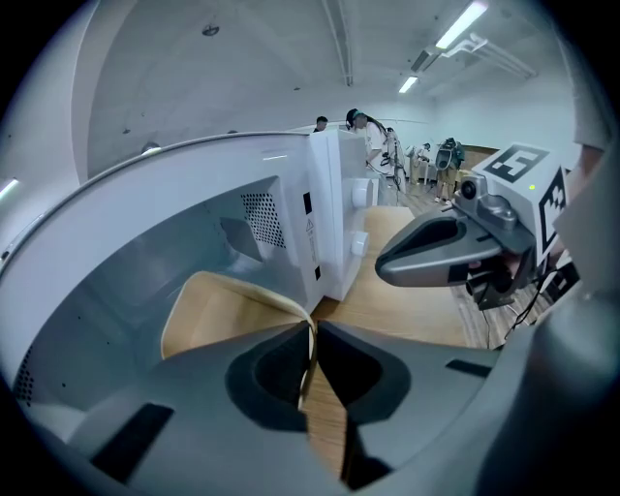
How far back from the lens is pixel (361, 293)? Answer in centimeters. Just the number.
25.8

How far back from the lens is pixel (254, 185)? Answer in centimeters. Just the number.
13.5

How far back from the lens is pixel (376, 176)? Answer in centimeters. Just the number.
143.3

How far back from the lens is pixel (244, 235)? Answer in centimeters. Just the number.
20.8

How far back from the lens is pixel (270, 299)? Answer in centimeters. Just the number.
11.8

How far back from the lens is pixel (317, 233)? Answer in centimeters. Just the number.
17.6

